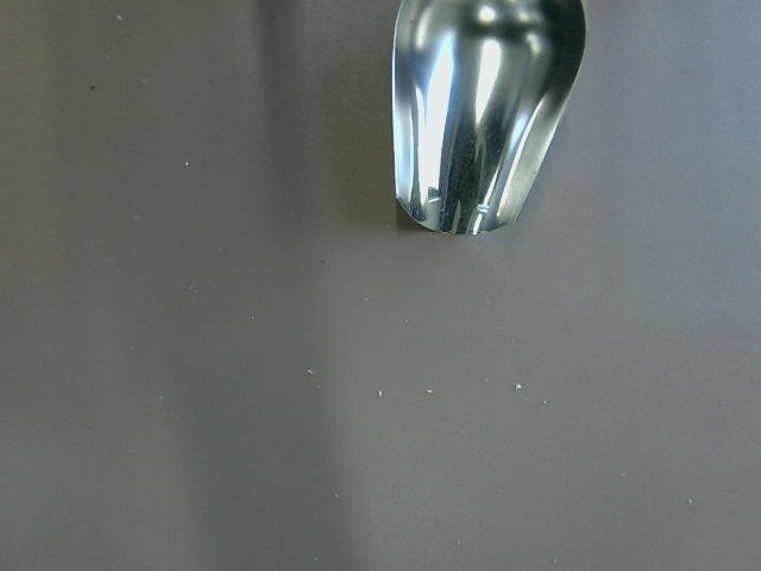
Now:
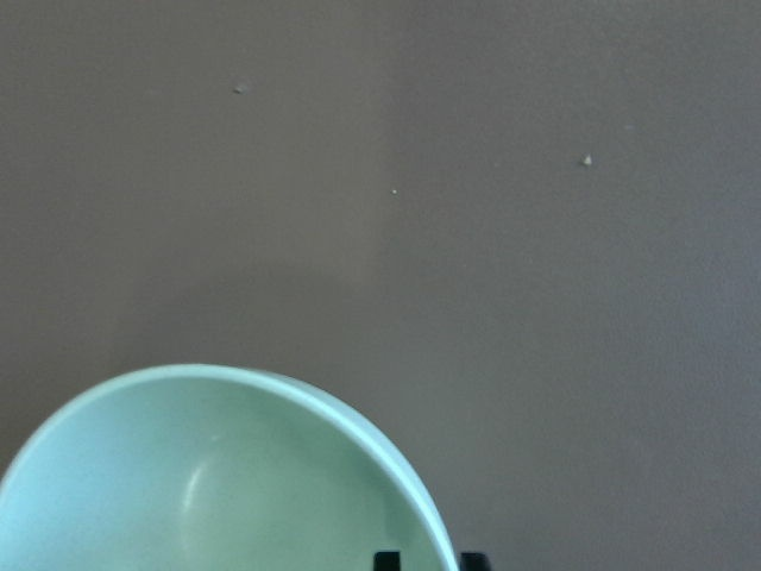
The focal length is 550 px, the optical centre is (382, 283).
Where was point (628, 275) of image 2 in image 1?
[16, 346]
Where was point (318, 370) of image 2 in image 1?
out of view
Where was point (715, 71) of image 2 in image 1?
[27, 236]
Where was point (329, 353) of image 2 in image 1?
out of view
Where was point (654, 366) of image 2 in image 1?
[41, 388]
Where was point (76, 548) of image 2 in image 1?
out of view
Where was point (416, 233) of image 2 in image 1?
out of view
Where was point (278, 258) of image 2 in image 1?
out of view
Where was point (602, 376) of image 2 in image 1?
[19, 400]
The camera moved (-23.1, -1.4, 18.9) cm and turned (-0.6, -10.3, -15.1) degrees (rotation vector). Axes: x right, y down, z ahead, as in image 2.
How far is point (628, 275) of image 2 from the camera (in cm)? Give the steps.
Match in image 1: (16, 346)
Lens distortion: small
With the camera's turn undone = (16, 346) rotated by (0.6, 10.3, 15.1) degrees = (141, 258)
Parallax in x = 141 − 628 = -487 px
Pixels from centre = 141 − 382 = -241 px
Depth = (focal length × move right − pixels from centre × move ahead) ÷ parallax = (550 × (-23.1) − (-241) × 18.9) ÷ (-487) = (-12705 − (-4554.9)) ÷ (-487) = -8150.1 ÷ (-487) = 16.7 cm
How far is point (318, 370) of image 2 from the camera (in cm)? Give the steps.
Match in image 1: out of view, so can't triangulate
Estimated depth ≈ 18.7 cm
